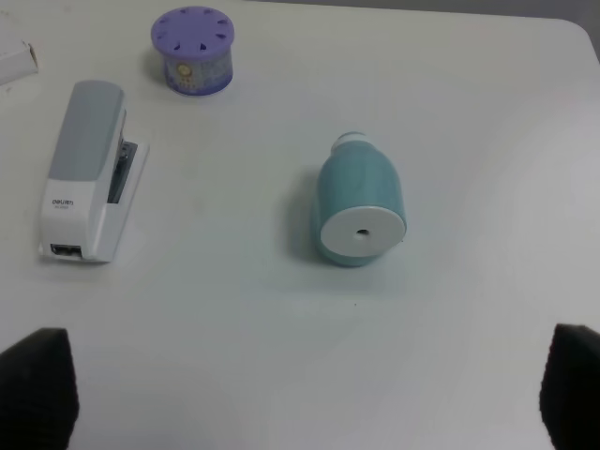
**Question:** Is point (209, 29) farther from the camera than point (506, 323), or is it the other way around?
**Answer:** Seen from the camera, of point (209, 29) and point (506, 323) the further one is point (209, 29).

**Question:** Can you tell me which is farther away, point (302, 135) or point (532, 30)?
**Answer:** When point (302, 135) and point (532, 30) are compared by camera distance, the farther is point (532, 30).

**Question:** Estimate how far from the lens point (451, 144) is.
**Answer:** The camera is separated from point (451, 144) by 515 mm.

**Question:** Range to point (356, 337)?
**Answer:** Relative to the camera, point (356, 337) sits at a depth of 399 mm.

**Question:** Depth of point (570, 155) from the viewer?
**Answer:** Along the camera's viewing axis, point (570, 155) is 509 mm out.

